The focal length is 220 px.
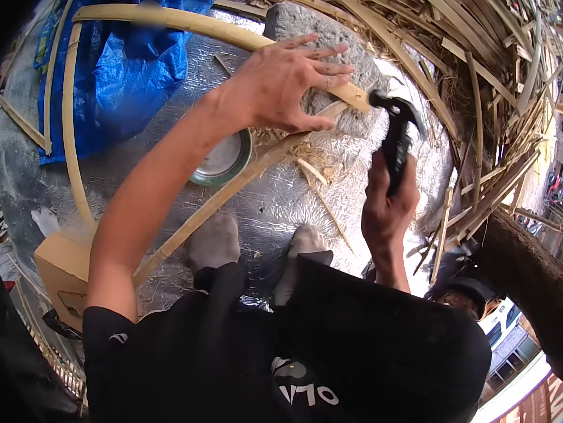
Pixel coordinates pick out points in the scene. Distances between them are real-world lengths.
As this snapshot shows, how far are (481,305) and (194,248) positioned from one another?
0.99m

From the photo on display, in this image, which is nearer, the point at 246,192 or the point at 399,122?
the point at 399,122

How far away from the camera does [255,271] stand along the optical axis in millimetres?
461

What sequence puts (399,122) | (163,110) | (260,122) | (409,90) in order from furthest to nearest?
(409,90), (163,110), (260,122), (399,122)

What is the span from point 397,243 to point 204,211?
9.95 inches

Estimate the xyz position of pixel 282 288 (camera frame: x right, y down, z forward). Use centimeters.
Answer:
(0.1, 16.6, 44.6)

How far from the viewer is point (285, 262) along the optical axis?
463mm

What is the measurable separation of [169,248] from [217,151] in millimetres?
174

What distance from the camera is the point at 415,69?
34.0 cm

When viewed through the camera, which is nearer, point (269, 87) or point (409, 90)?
point (269, 87)

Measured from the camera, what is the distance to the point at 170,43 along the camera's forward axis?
0.18 m

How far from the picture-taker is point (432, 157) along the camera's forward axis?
0.45 meters

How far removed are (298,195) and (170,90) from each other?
288 mm

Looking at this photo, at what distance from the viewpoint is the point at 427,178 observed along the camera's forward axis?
1.540 ft

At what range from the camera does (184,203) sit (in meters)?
0.37

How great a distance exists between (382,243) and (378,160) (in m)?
0.10

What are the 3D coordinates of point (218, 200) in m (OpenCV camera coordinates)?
(-0.081, -0.014, 0.269)

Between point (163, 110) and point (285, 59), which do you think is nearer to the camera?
point (285, 59)

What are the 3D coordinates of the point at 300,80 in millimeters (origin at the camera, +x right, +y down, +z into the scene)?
(16, -134, 193)

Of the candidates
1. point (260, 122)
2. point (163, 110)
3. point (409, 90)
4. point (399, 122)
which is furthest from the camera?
point (409, 90)

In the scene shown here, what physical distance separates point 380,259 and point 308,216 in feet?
0.66

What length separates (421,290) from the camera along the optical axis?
0.76 m

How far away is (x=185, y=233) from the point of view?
0.892 feet
